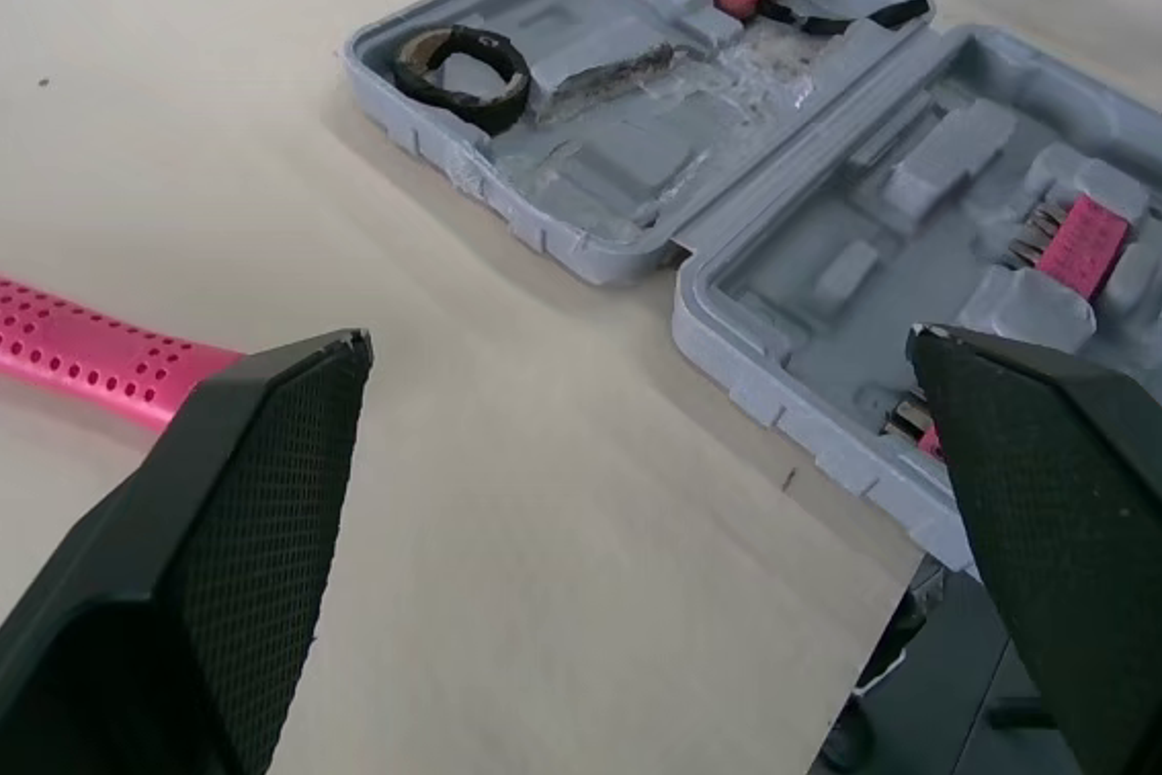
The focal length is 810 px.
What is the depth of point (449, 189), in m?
0.24
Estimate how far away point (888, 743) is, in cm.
16.9
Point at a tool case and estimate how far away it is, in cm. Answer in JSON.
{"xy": [839, 189], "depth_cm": 24.2}
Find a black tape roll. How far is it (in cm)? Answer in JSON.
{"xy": [425, 52], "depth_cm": 25.7}
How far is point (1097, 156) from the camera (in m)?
0.28
